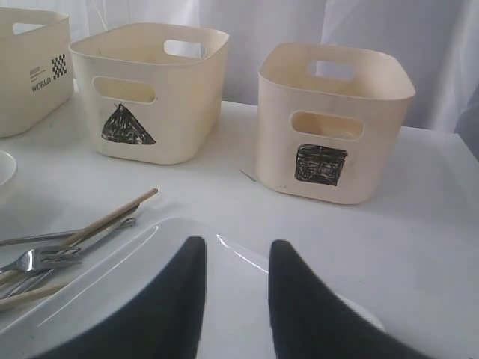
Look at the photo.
Q1. Ignore everything else; how wide is the square at pixel (321, 165)?
A) 3.2 centimetres B) 5.1 centimetres C) 8.1 centimetres
A1. B

Q2. Please report the distance between the lens and the square at pixel (321, 165).
A) 92.3 centimetres B) 40.1 centimetres C) 60.8 centimetres D) 26.4 centimetres
A2. B

